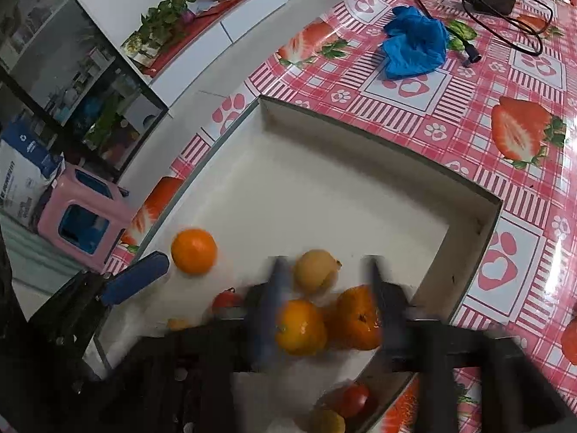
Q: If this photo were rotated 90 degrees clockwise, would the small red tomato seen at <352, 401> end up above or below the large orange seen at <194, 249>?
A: below
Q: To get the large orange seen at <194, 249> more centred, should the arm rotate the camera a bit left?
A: yes
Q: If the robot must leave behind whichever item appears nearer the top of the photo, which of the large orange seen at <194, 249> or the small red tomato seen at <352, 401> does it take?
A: the small red tomato
